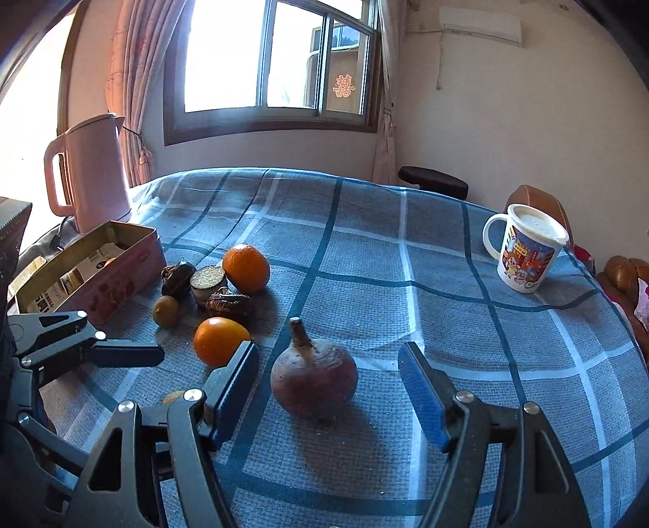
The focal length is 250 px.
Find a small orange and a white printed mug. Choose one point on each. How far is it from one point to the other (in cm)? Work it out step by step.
Small orange: at (246, 268), depth ~ 21.0 cm
White printed mug: at (535, 237), depth ~ 21.6 cm
Gap across the image ~ 31.9 cm
Depth gap = 21.6 - 21.0 = 0.6 cm
Total distance = sqrt(gap across the image**2 + depth gap**2) = sqrt(31.9**2 + 0.6**2) = 31.9 cm
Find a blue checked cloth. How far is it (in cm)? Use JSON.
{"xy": [377, 268], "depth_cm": 27.8}
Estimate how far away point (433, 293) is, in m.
0.249
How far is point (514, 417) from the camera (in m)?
0.060
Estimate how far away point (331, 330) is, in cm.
20.3
